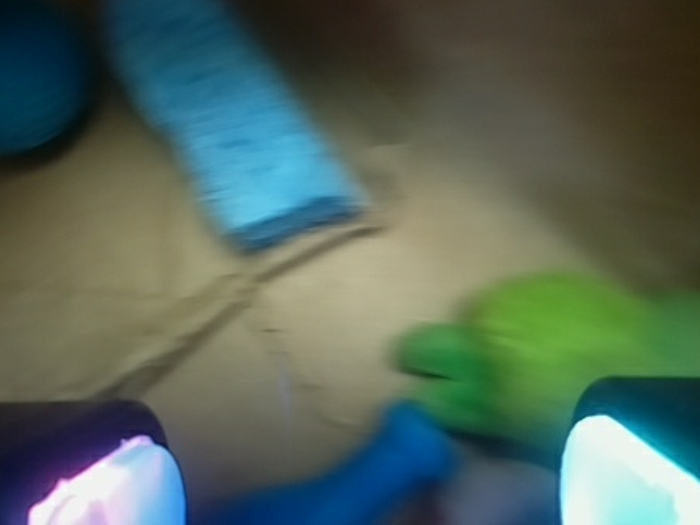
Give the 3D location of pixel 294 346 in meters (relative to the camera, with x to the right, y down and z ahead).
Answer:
(-0.014, 0.022, 0.134)

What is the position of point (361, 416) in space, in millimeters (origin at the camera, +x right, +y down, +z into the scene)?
(3, 40, 134)

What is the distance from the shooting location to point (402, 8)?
149mm

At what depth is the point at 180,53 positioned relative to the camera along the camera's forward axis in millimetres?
135

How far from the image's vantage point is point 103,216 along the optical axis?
0.133 metres

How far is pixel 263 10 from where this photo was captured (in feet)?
0.472

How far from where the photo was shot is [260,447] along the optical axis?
0.130 m

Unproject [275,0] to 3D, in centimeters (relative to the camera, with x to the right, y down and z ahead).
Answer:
(-2.1, -7.5, 14.5)

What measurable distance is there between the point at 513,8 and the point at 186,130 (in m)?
0.105

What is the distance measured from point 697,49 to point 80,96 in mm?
191

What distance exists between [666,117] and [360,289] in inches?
4.42

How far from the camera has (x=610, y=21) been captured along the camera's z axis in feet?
0.521

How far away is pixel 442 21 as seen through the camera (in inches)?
5.92

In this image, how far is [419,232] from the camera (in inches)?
5.58

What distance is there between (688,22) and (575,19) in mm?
43

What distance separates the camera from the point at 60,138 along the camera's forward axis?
133mm

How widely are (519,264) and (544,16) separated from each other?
7.9cm

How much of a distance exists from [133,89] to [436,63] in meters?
0.086
